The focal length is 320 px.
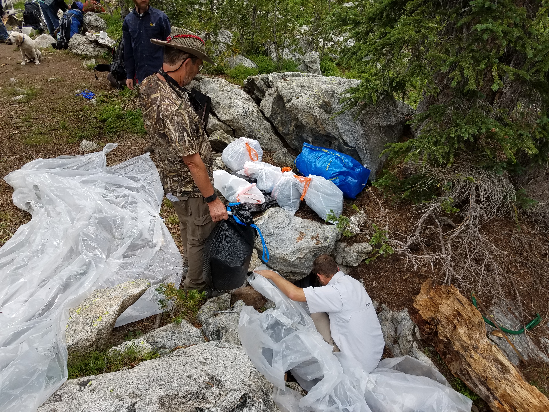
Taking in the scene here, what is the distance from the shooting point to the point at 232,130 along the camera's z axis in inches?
229

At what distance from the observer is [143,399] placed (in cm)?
179

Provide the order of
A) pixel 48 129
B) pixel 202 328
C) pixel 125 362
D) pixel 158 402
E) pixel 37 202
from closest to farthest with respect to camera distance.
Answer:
pixel 158 402
pixel 125 362
pixel 202 328
pixel 37 202
pixel 48 129

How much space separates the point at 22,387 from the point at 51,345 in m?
0.33

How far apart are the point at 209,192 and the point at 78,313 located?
1365mm

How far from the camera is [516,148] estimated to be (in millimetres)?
2973

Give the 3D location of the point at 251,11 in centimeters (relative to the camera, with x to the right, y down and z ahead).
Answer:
(-59, -491, 818)

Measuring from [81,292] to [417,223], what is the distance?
3377mm

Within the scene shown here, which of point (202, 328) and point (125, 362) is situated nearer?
point (125, 362)

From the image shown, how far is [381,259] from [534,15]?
284 cm

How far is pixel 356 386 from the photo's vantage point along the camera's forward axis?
2.72 m

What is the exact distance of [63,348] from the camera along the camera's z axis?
7.26 ft

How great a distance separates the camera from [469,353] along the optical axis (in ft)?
9.12

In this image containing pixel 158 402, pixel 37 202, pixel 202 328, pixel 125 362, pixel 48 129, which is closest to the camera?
pixel 158 402

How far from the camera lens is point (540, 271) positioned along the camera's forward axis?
3.31 meters

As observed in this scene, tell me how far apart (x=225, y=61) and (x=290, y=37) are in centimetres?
215

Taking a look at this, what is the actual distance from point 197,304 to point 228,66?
634cm

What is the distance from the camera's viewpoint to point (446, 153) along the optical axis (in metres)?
3.41

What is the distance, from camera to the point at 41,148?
5.13m

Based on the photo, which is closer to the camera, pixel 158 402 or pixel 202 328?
pixel 158 402

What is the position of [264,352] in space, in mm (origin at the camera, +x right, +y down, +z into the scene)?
(-87, 1243, 2756)

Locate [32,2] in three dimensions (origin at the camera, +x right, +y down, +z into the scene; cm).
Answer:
(-886, -743, 1187)
